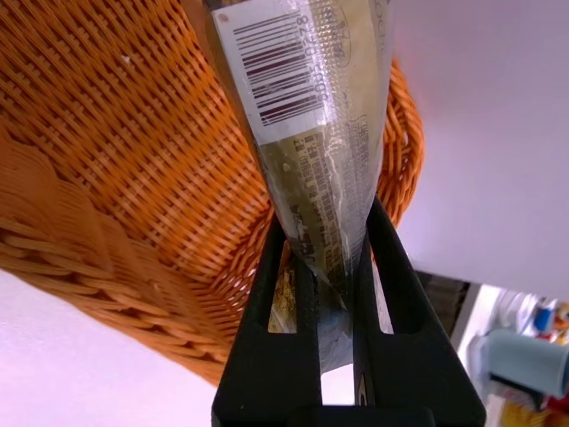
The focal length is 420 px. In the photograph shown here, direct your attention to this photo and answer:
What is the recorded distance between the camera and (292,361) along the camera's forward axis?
76mm

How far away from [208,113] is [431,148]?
16.2cm

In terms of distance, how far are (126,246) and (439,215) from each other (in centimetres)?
26.9

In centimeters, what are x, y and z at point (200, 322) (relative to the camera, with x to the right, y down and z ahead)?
(-3.7, 4.8, 18.3)

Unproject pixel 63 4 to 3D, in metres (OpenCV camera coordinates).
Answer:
(-0.098, -0.093, 0.187)

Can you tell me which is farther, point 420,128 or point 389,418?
point 420,128

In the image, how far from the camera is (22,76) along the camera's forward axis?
17.9 centimetres

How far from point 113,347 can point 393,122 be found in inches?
8.26

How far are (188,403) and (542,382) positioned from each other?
0.490 meters

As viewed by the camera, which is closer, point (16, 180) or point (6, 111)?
point (16, 180)

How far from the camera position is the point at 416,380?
0.071 metres

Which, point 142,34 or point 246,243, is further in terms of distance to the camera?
point 246,243

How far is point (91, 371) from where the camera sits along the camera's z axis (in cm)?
23.0

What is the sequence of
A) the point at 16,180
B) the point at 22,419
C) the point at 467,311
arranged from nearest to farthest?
the point at 16,180 < the point at 22,419 < the point at 467,311

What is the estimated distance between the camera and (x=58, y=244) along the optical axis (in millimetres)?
127

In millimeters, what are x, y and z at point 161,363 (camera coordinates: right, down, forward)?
(-76, 93, 260)

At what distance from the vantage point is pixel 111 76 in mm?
204

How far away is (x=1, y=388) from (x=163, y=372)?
3.44 inches

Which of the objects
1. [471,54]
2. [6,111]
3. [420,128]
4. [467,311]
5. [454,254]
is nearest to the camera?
[6,111]

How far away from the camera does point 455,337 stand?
57.2cm

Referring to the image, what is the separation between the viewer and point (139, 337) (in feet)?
0.491

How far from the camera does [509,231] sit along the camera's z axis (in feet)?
1.096

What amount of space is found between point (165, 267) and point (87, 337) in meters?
0.058
